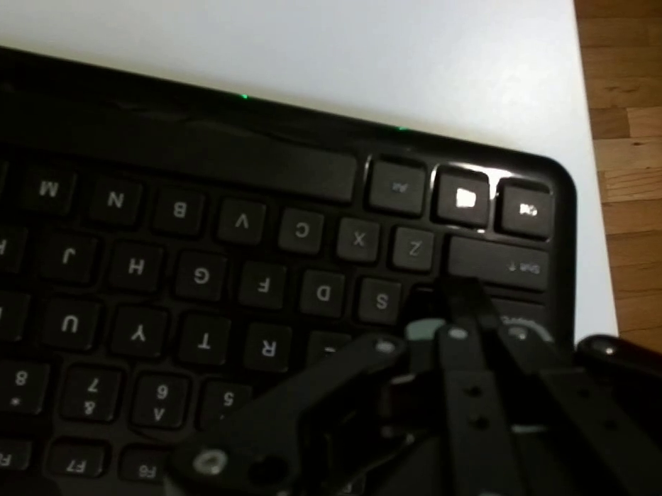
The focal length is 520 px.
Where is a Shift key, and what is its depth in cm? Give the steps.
Pixel: (505, 265)
Edges: (448, 255), (547, 272)
Apparent span = √((547 − 448)² + (272 − 255)²) = 100 px
Actual span ≈ 3.6 cm
Distance from the camera = focal length × actual span ÷ apparent span = 520 × 3.6 ÷ 100 = 18.7 cm
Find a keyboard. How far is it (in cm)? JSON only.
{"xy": [167, 231], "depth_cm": 16.1}
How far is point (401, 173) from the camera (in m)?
0.178
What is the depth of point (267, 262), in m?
0.166
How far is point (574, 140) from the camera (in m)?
0.209
